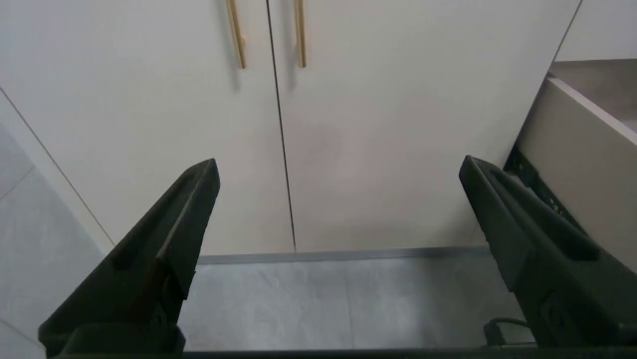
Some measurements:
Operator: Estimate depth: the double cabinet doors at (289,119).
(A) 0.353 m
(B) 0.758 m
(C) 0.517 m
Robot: (C)
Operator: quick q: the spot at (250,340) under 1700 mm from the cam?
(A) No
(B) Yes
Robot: (B)
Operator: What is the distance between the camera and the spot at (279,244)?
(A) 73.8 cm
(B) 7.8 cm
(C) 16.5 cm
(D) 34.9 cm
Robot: (A)
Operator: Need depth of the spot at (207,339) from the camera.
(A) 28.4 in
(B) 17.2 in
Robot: (A)
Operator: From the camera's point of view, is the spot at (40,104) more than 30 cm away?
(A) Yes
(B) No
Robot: (A)
